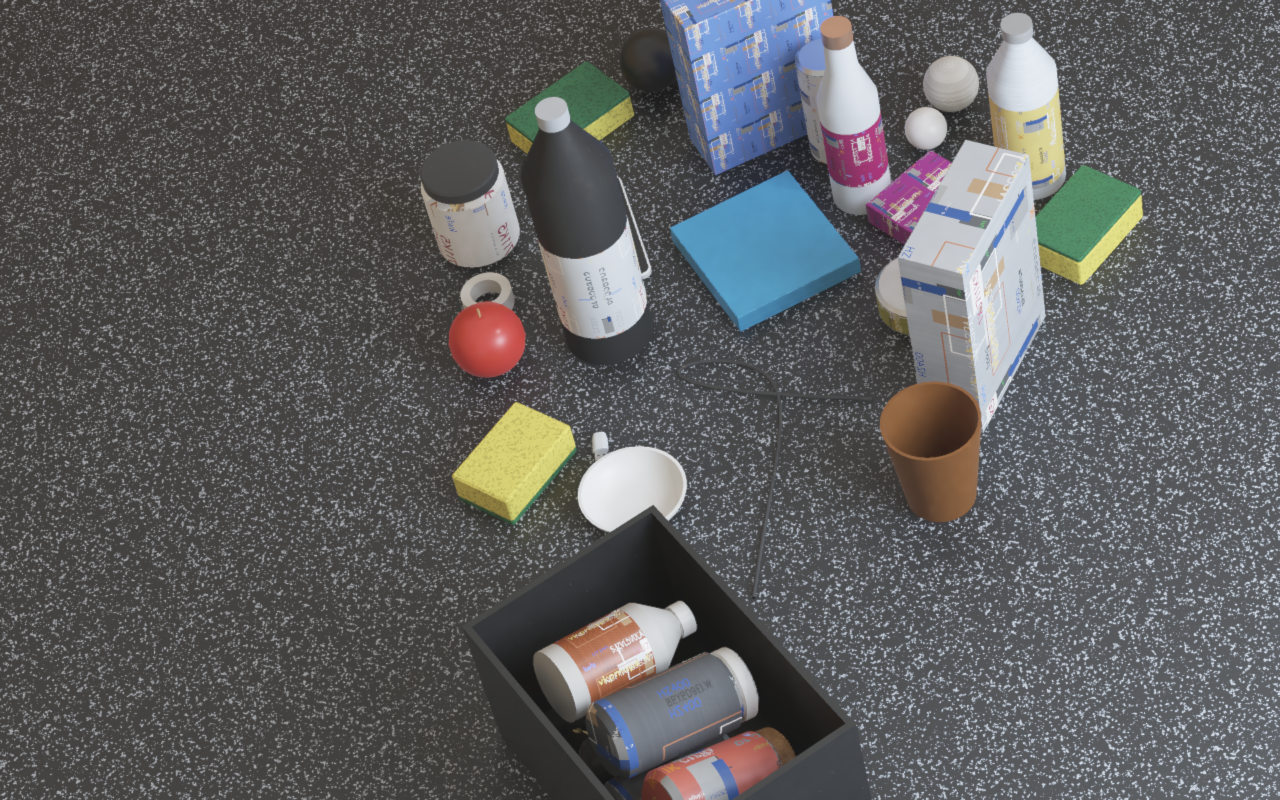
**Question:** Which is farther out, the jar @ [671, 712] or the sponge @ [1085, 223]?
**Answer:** The sponge

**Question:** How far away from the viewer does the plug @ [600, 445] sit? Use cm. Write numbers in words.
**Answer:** Three hundred one centimetres

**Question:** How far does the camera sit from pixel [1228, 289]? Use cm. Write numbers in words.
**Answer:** Three hundred one centimetres

